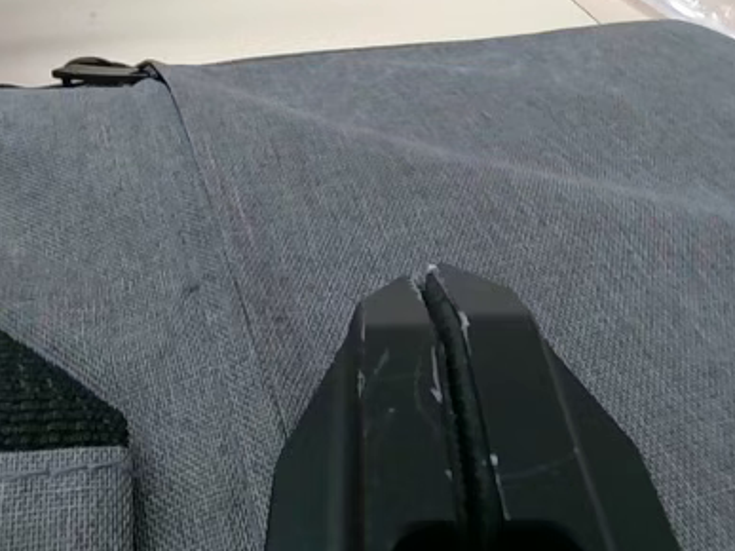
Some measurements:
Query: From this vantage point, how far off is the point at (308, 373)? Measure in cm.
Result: Roughly 10.1 cm from the viewpoint.
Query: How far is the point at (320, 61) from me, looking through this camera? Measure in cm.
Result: 18.0 cm.
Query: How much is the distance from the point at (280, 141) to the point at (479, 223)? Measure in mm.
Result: My estimate is 39 mm.
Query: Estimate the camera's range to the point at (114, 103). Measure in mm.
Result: The point at (114, 103) sits about 149 mm away.
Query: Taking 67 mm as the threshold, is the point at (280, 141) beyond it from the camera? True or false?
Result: true
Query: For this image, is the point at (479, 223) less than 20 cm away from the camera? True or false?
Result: true
